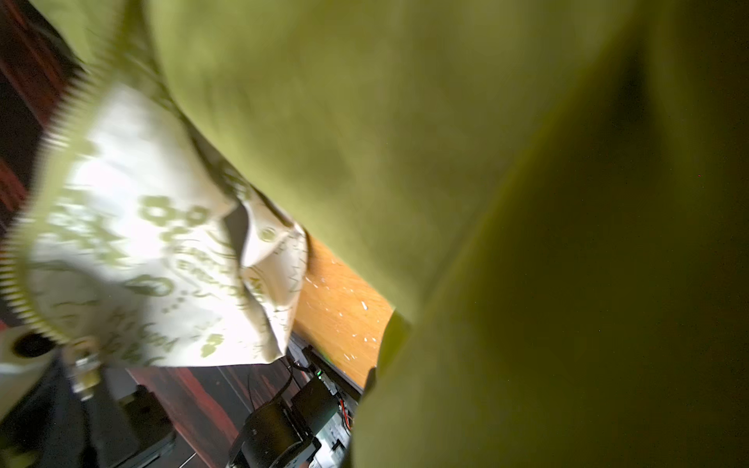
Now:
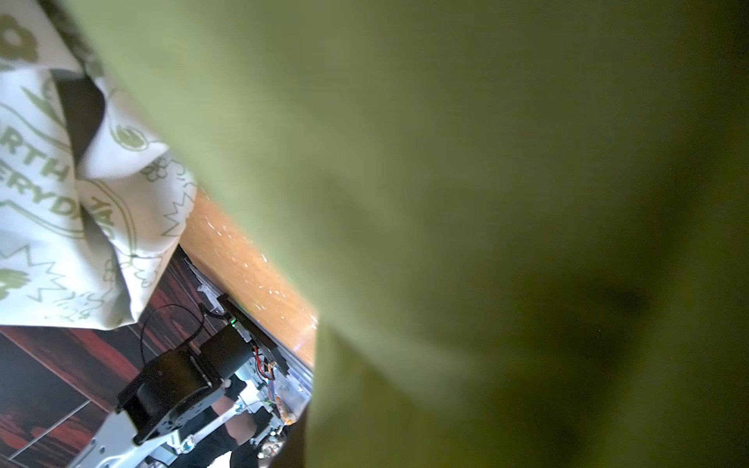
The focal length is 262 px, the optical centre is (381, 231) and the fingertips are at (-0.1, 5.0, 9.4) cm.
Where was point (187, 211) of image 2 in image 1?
[302, 271]
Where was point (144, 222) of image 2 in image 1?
[278, 286]
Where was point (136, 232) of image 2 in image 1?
[275, 294]
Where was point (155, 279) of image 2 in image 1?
[290, 324]
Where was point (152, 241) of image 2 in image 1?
[285, 298]
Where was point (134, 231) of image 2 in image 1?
[274, 294]
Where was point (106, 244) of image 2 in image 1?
[259, 307]
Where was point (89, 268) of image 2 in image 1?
[252, 326]
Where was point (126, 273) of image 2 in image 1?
[273, 324]
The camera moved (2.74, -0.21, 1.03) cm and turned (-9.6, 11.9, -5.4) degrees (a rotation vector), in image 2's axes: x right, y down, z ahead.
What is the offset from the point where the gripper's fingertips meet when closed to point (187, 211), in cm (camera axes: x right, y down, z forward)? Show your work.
In image 1: (302, 271)
Lens distortion: small
Without the rotation = (302, 271) rotated by (9.6, -11.9, 5.4) degrees = (237, 217)
Parallax in x = 237 - 187 = 50 px
Pixels from centre = 237 - 381 = -144 px
Depth = (focal length * move right - pixels from centre * move ahead) / parallax = (262 * 2.74 - (-144) * 1.03) / 50 = (717.88 - (-148.32)) / 50 = 866.2 / 50 = 17.3 cm
Right of the camera: about -12.9 cm
Down from the camera: about -1.2 cm
From the fingertips = (right, down, depth) - fingertips = (-12.9, -1.2, 17.3) - (-0.1, 5.0, 9.4) = (-12.8, -6.2, 7.9) cm
Between the fingers? no
